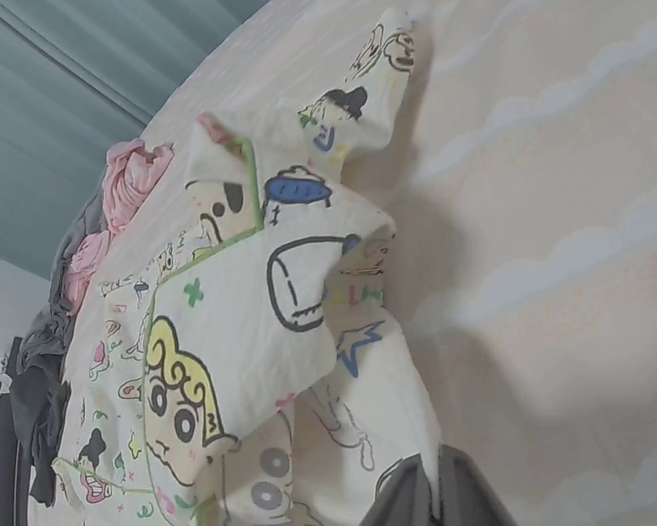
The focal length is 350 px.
how much farther is pixel x=471, y=353 compared to pixel x=520, y=469
In mm, please. Just the number. -> 29
I need the actual distance from pixel x=180, y=98 to pixel x=471, y=353, not the on-screen one. In mm, please. Just the number. -> 1132
How far is pixel x=623, y=239 to pixel x=641, y=272 (mm)? Just the number. -> 14
Find which of pixel x=623, y=239 and pixel x=555, y=106 lies farther from the camera. -> pixel x=555, y=106
